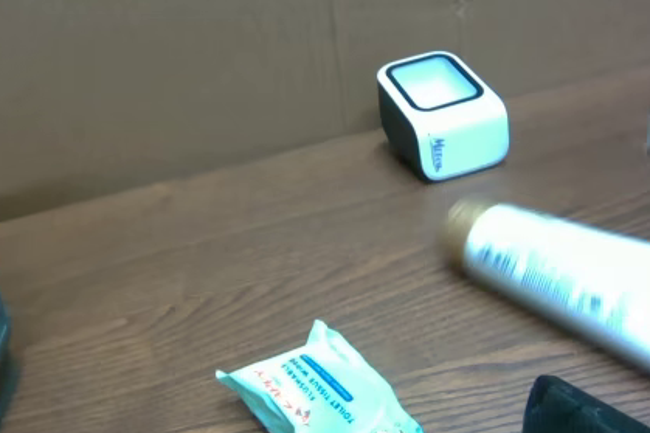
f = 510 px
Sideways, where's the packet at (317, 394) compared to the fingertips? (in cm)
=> 3.4 cm right
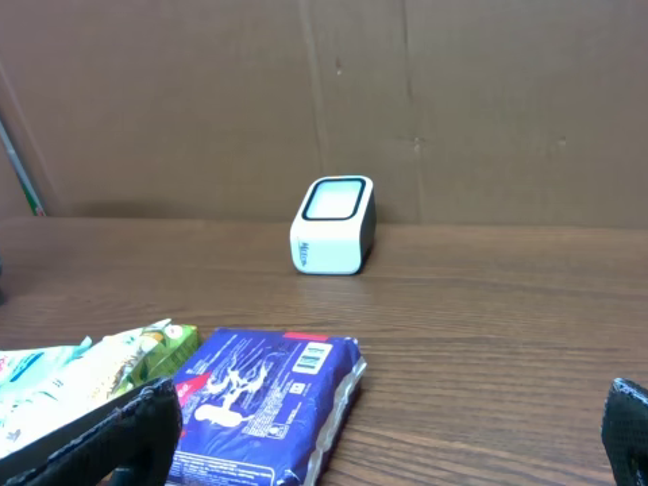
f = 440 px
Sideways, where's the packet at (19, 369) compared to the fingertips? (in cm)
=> 32.7 cm left
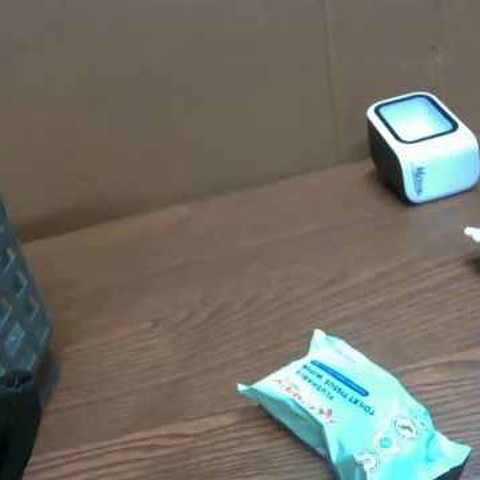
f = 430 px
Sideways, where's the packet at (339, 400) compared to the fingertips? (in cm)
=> 4.6 cm right
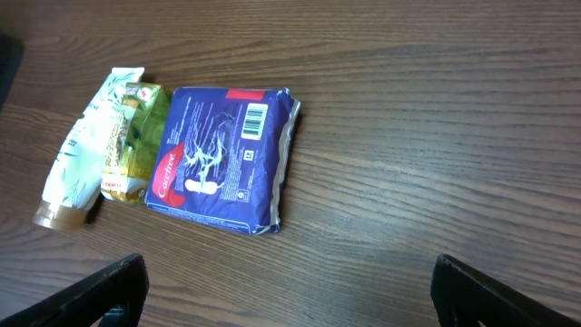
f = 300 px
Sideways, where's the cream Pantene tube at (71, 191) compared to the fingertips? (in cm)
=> 23.3 cm left
